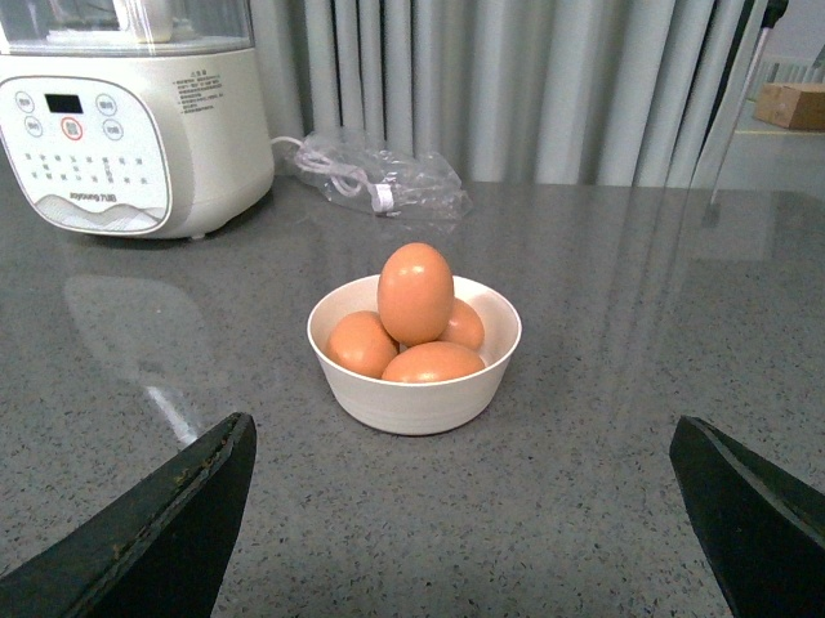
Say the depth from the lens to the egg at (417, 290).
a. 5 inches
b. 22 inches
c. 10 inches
c. 10 inches
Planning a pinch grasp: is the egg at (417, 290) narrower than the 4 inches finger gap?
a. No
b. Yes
b. Yes
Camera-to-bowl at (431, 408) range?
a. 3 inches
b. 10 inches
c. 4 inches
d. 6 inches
b. 10 inches
